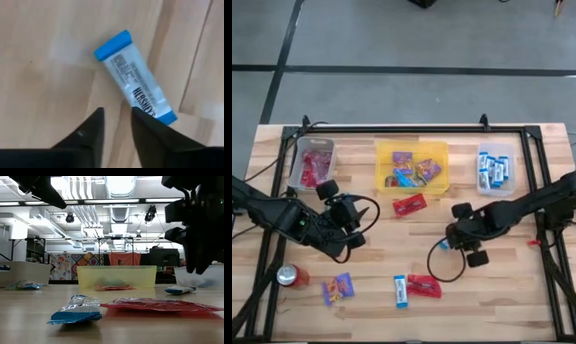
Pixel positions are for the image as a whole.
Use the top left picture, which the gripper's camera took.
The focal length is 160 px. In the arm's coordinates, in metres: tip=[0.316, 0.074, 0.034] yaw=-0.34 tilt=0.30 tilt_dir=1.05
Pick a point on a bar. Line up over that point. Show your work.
Bar: pixel (135, 83)
Spot straight below the gripper: (115, 105)
Gap right in the image: about 0.017 m
Gap up in the image: about 0.021 m
Image right, in the arm's axes = (cos(yaw), sin(yaw)) = (cos(-0.34), sin(-0.34)) = (0.943, -0.333)
Image up, in the arm's axes = (-sin(yaw), cos(yaw)) = (0.333, 0.943)
Move = gap right * image right + gap up * image up = 0.017 * (0.943, -0.333) + 0.021 * (0.333, 0.943) = (0.023, 0.014) m
Target = tip + move = (0.316, 0.074) + (0.023, 0.014) = (0.339, 0.088) m
Length of the move = sqrt(0.023^2 + 0.014^2) = 0.027 m
Lined up before the move (within 0.02 m)? 0.027 >= 0.02, so no
